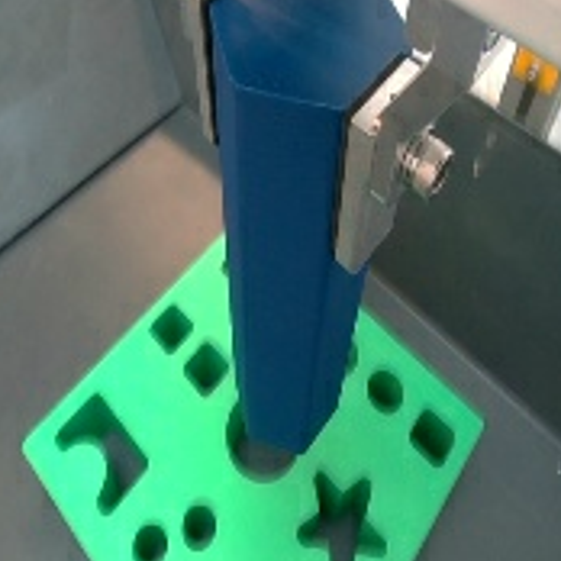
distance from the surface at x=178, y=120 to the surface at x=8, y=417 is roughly 29.7 centimeters
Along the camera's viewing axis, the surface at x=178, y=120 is 56.8 centimeters out.
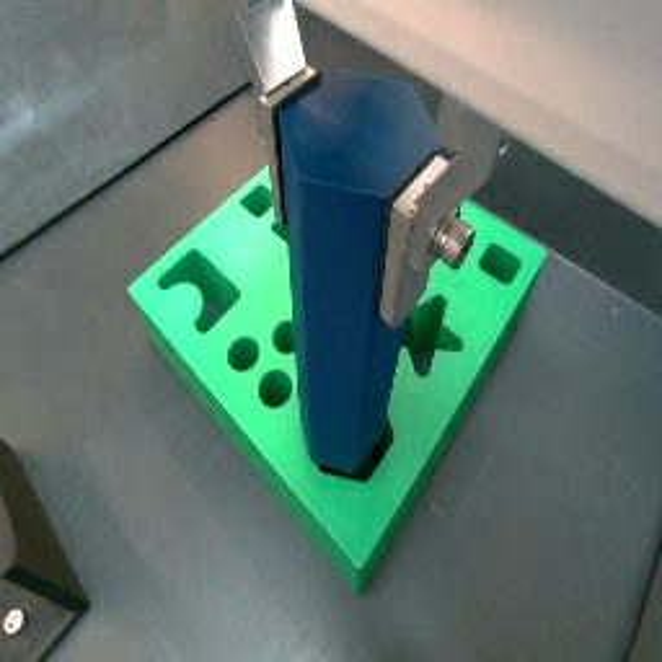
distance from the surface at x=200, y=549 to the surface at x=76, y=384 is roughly 15.6 centimeters
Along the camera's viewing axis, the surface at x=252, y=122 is 49.5 centimeters out.
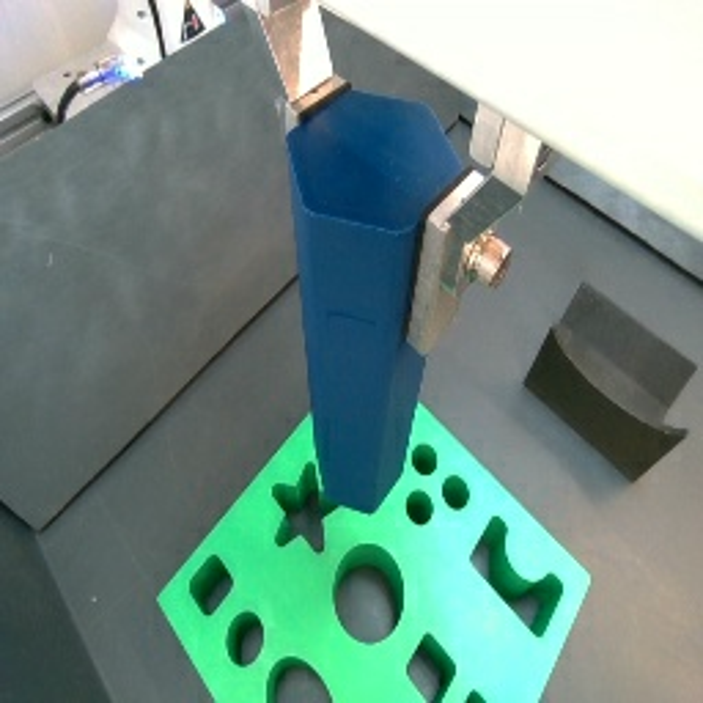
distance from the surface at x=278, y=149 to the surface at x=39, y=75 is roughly 48.4 centimeters
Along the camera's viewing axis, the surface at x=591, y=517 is 38.7 centimeters out.
